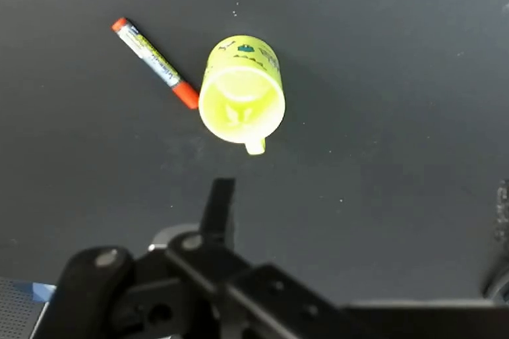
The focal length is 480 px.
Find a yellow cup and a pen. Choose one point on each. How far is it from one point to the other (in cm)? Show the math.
Yellow cup: at (242, 97), depth: about 56.2 cm
Pen: at (125, 30), depth: about 52.3 cm
Offset in the image plane: about 14.1 cm
Depth offset = 56.2 - 52.3 = 3.9 cm
Distance = sqrt(offset in the image plane^2 + depth offset^2) = sqrt(14.1^2 + 3.9^2) = 14.6 cm
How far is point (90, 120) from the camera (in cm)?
59.7
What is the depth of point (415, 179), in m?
0.664
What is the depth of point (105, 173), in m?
0.638
